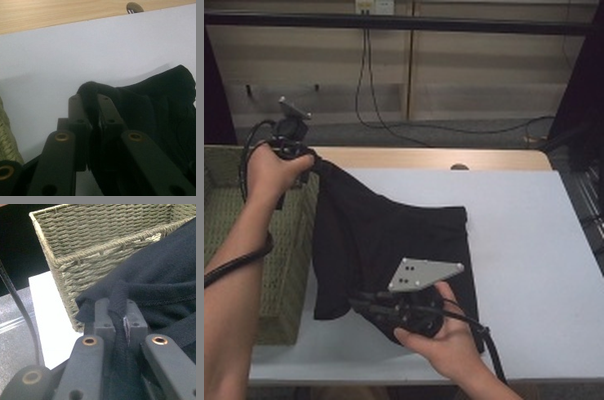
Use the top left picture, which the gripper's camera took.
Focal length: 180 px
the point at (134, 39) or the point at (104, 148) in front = the point at (104, 148)
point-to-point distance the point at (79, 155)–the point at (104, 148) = 0.5 in
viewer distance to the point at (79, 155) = 3.2 in
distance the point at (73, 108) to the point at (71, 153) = 1.4 in
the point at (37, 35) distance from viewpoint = 10.5 in
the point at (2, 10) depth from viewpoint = 10.8 in
